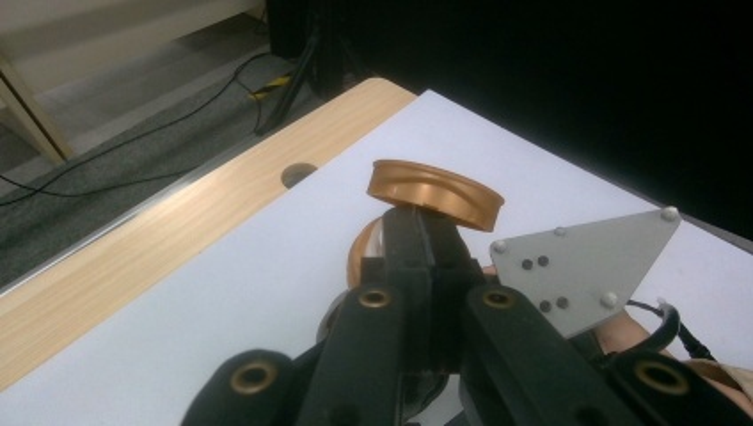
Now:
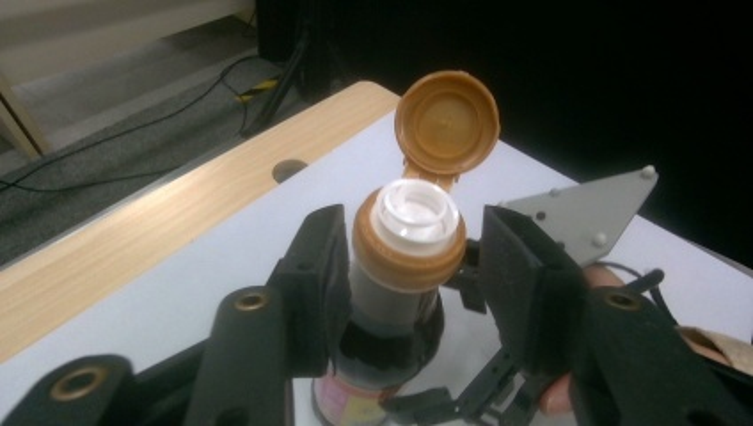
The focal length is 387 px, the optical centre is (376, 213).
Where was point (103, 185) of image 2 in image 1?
[124, 188]
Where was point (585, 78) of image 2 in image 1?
[608, 64]
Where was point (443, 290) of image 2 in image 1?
hidden
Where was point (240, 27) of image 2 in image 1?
[252, 24]
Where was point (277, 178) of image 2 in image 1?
[286, 183]
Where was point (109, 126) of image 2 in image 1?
[128, 129]
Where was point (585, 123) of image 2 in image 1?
[609, 111]
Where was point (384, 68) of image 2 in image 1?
[397, 60]
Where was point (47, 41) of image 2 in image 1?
[65, 49]
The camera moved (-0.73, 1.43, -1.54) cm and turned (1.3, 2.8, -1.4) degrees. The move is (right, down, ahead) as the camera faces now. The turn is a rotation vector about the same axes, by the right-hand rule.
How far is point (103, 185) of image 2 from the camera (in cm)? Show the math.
Same point in image 1: (124, 188)
Lens distortion: small
Without the rotation = (124, 188) rotated by (-1.3, -2.8, 1.4) degrees = (97, 190)
Parallax in x = 97 - 103 = -6 px, too small to triangulate
Estimated depth ~ 126.5 cm
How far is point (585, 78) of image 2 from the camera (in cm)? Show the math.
Same point in image 1: (608, 64)
Lens distortion: small
Without the rotation = (608, 64) rotated by (-1.3, -2.8, 1.4) degrees = (585, 83)
Parallax in y = 83 - 78 = 5 px, too small to triangulate
Estimated depth ~ 82.3 cm
